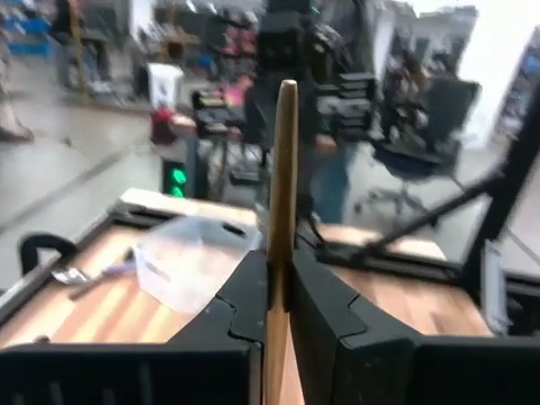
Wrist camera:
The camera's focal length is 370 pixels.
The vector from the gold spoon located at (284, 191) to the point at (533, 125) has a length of 25.9 in.
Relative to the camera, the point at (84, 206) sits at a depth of 102.7 in.
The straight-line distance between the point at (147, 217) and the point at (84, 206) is 84.3 in.
